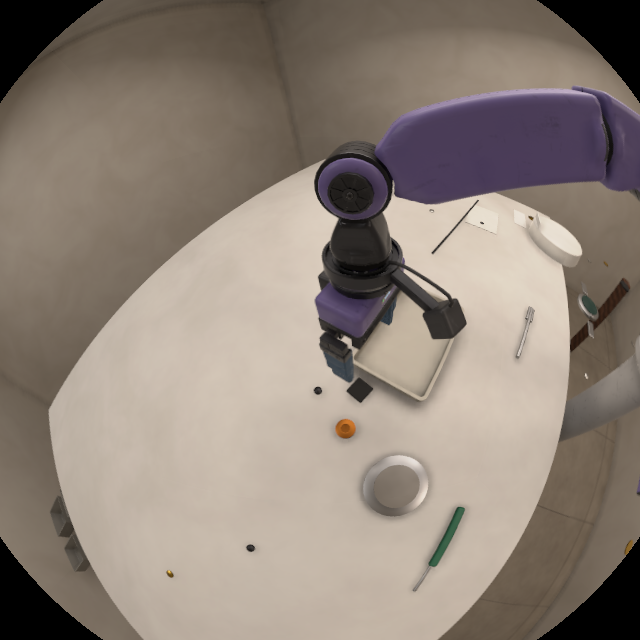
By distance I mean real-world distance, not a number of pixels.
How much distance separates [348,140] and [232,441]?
2516mm

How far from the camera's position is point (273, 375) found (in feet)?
1.546

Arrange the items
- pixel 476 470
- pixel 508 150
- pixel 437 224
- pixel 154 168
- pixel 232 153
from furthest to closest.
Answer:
pixel 232 153 → pixel 154 168 → pixel 437 224 → pixel 476 470 → pixel 508 150

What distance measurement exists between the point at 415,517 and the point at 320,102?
2.813 metres

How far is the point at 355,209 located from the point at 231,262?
0.703 metres

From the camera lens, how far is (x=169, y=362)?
21.05 inches

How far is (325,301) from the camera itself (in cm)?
20.1

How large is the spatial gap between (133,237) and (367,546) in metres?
2.179

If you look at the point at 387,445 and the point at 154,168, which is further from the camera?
the point at 154,168

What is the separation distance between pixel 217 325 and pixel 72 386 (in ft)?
2.625

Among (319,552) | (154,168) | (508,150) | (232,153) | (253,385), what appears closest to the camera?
(508,150)

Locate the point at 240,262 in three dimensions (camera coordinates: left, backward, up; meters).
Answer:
(0.265, -0.730, 0.192)

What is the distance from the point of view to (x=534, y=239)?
0.582 meters

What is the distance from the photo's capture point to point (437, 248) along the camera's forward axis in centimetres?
61.7

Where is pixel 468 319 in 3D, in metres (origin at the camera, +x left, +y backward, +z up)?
(-0.346, -0.467, 0.001)

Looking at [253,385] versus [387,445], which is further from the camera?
[253,385]

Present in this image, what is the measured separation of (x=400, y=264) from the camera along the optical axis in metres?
0.163

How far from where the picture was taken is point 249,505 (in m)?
0.316

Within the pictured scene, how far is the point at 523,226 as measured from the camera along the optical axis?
0.646m

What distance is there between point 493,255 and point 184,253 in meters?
1.177

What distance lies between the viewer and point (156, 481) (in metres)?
0.344

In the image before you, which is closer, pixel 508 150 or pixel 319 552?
pixel 508 150

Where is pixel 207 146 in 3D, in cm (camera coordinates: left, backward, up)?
(97.6, -146.1, 150.6)
